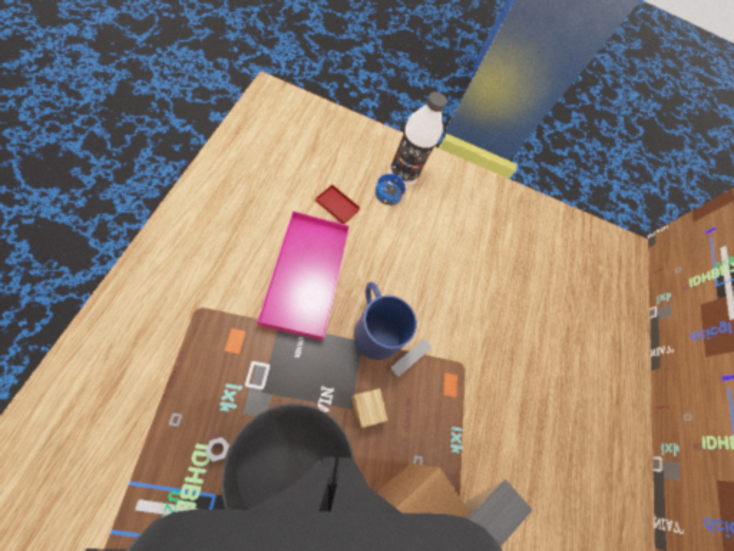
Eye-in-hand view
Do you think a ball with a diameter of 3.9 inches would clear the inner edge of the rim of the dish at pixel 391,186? No.
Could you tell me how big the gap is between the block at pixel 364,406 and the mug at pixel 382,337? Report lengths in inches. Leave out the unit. 1.9
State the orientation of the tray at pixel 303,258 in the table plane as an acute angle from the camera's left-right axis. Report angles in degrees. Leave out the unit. 80
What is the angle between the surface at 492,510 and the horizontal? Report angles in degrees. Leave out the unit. 18
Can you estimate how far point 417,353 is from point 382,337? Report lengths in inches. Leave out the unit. 2.5
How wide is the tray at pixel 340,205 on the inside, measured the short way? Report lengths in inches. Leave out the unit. 1.7
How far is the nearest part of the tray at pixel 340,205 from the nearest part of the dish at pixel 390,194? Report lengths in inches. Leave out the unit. 1.8
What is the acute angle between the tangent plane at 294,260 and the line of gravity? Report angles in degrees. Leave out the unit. 90
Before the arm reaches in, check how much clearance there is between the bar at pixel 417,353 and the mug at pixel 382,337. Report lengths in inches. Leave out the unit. 0.5
